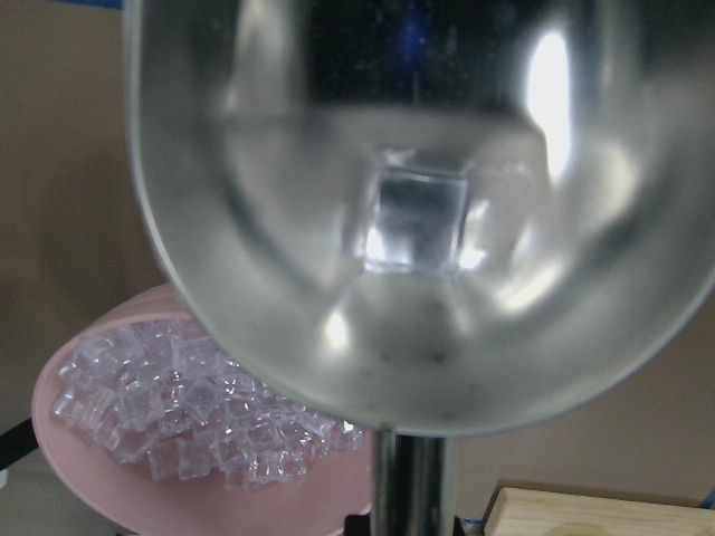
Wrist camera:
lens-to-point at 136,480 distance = 338 millimeters
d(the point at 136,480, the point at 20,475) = 200 millimeters
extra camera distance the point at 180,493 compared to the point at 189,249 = 261 millimeters
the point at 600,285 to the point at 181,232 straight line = 84 millimeters
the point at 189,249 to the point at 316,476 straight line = 299 millimeters
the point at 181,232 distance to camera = 104 millimeters
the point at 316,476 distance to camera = 364 millimeters
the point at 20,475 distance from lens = 457 millimeters
